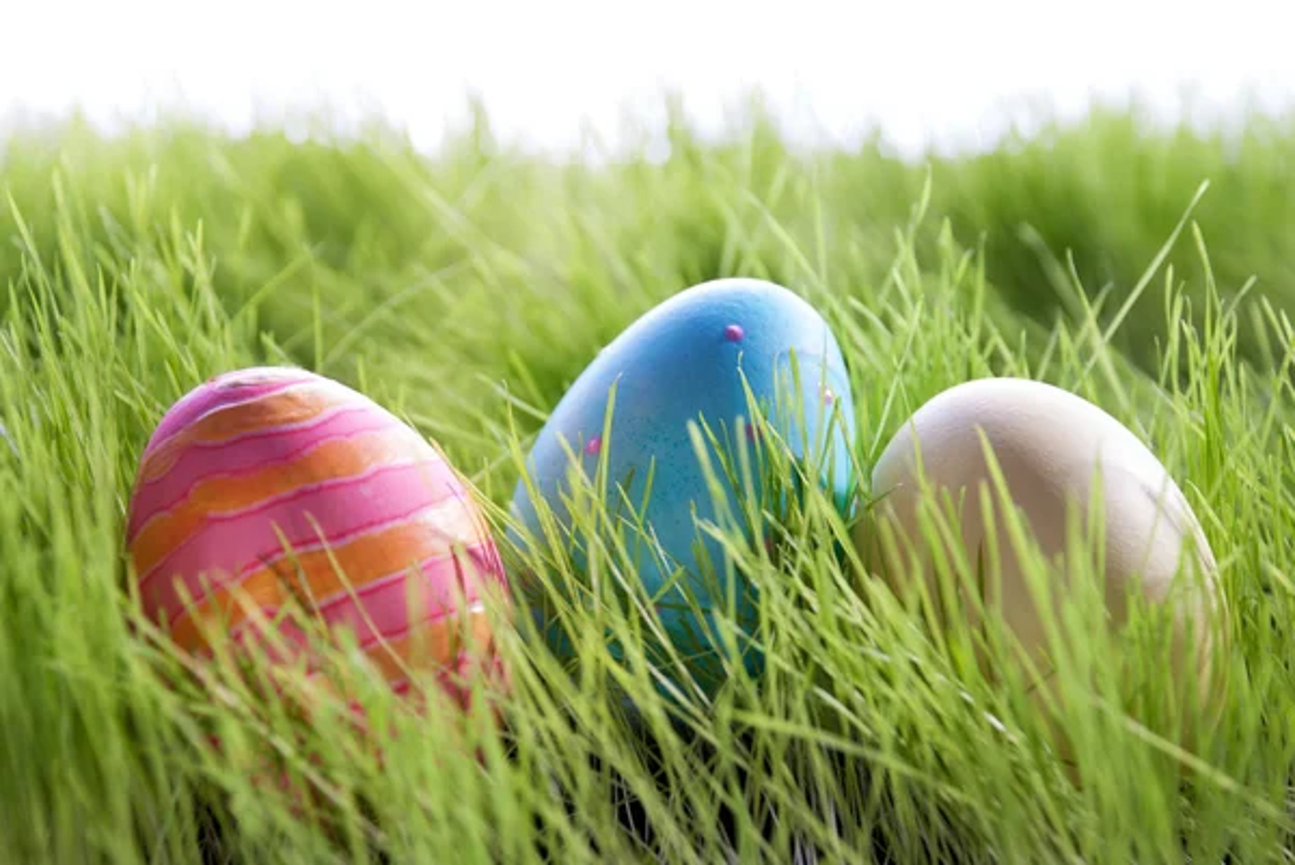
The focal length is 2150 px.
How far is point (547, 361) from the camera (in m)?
0.39
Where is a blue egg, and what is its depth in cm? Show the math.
Pixel: (663, 456)
Opposite edges: (568, 654), (775, 287)
Apparent size = sqrt((775 - 568)**2 + (654 - 287)**2) = 421 px
True size ~ 5.7 cm
Depth = focal length * true size / apparent size = 2150 * 5.7 / 421 = 29.1 cm
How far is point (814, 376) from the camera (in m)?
0.30
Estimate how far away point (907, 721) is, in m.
0.26
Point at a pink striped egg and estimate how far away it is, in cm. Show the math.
Pixel: (309, 531)
Opposite edges: (141, 458), (482, 605)
Apparent size = sqrt((482 - 141)**2 + (605 - 458)**2) = 371 px
True size ~ 4.6 cm
Depth = focal length * true size / apparent size = 2150 * 4.6 / 371 = 26.7 cm
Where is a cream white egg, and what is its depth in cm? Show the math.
Pixel: (1052, 503)
Opposite edges: (883, 451), (1220, 598)
Apparent size = sqrt((1220 - 883)**2 + (598 - 451)**2) = 368 px
True size ~ 4.7 cm
Depth = focal length * true size / apparent size = 2150 * 4.7 / 368 = 27.5 cm
